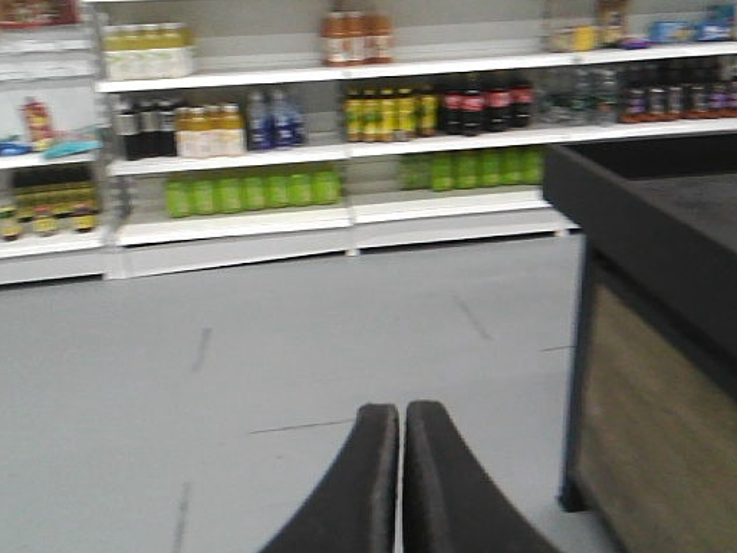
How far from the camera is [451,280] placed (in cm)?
257.6

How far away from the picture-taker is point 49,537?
1.472 m

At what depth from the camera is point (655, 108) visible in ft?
9.618

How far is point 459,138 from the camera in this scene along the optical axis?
286.7cm

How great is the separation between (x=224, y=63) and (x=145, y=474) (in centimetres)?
182.1

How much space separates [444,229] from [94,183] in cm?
142.1

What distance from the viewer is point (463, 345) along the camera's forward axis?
2.114 meters

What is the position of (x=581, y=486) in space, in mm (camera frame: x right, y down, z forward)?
(405, 401, 1349)

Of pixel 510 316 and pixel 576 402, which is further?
pixel 510 316

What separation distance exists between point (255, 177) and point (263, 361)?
3.435 feet

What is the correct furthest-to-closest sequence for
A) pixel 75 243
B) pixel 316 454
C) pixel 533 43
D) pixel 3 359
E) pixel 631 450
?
1. pixel 533 43
2. pixel 75 243
3. pixel 3 359
4. pixel 316 454
5. pixel 631 450

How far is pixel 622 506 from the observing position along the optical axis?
3.863ft

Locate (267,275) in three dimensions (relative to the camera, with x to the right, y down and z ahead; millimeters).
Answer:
(-383, -5, 2716)

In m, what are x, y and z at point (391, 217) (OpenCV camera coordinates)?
(0.090, -0.235, 2.839)

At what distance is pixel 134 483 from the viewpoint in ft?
5.292

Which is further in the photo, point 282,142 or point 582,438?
point 282,142

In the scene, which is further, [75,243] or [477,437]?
[75,243]

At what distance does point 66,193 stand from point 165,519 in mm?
1783

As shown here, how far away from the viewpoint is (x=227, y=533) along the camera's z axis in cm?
144.8

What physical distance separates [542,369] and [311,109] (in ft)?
5.295

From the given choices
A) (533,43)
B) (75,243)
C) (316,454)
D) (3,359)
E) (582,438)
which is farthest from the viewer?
(533,43)

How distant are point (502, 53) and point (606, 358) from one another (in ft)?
7.138

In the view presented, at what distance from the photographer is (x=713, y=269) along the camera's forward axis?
2.516ft
